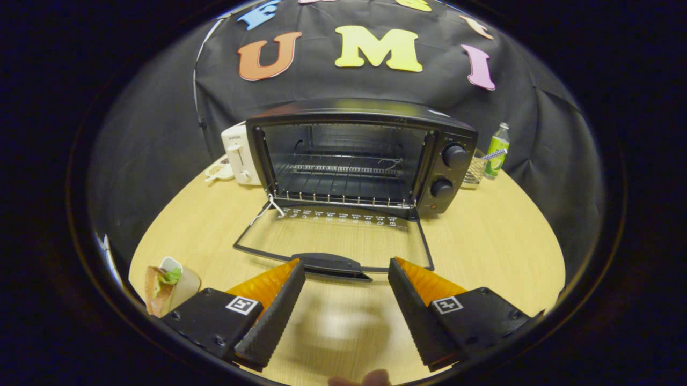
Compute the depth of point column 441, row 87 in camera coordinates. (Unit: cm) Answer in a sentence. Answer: Point column 441, row 87 lies at roughly 50.0 centimetres from the camera.
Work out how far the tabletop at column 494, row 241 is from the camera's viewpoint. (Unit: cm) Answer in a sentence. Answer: The tabletop at column 494, row 241 has a depth from the camera of 23.6 centimetres.
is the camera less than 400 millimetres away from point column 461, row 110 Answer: No
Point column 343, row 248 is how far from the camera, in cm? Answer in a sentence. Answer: Point column 343, row 248 appears at a camera distance of 25.3 centimetres.
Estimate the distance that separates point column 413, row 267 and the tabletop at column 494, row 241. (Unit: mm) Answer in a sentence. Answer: Point column 413, row 267 and the tabletop at column 494, row 241 sit about 254 millimetres from each other.
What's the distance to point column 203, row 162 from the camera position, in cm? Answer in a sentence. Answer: The camera is separated from point column 203, row 162 by 68.3 centimetres.
